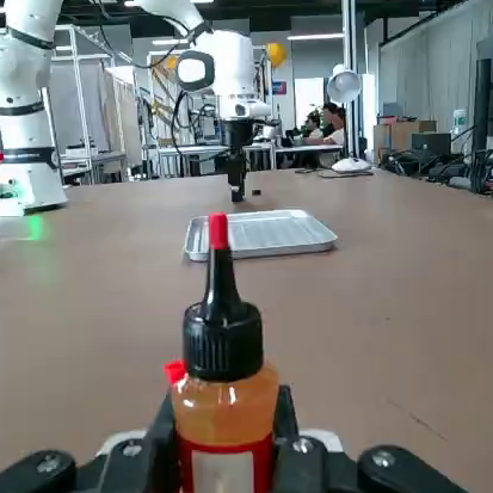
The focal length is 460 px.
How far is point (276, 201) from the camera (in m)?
1.02
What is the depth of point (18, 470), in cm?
10.1
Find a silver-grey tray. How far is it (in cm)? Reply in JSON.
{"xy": [276, 233], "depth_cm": 68.7}
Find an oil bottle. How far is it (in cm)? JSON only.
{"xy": [226, 394], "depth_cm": 11.5}
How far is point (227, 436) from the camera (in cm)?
11.4
